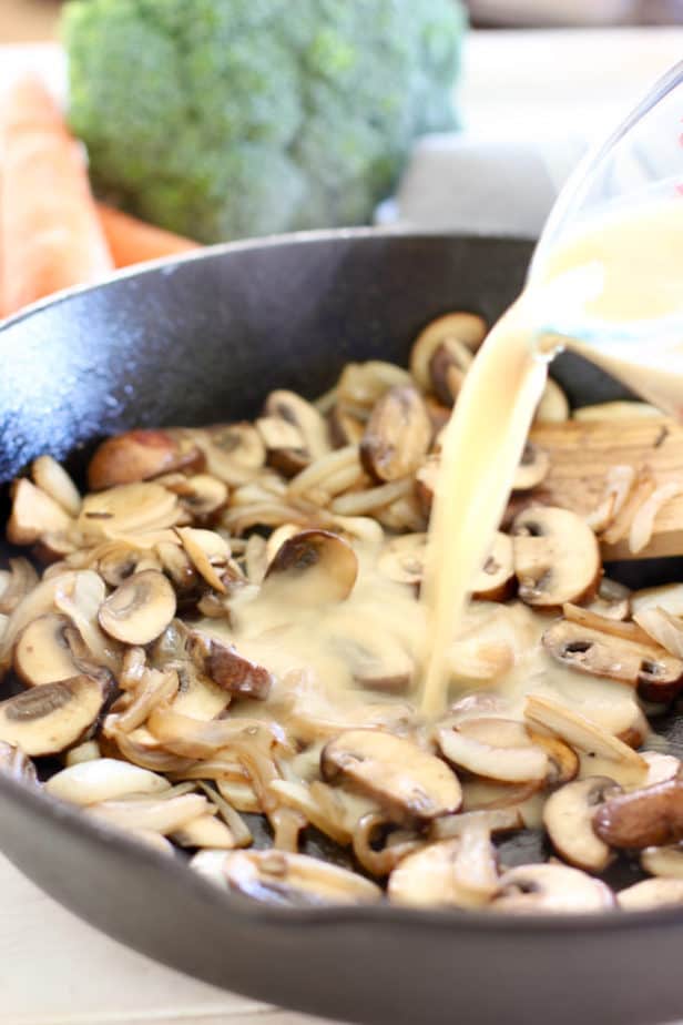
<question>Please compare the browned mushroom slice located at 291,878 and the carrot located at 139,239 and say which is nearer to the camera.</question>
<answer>the browned mushroom slice</answer>
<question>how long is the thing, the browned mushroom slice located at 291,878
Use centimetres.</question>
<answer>4.7 centimetres</answer>
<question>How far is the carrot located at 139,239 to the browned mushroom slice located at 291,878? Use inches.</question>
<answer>15.1 inches</answer>
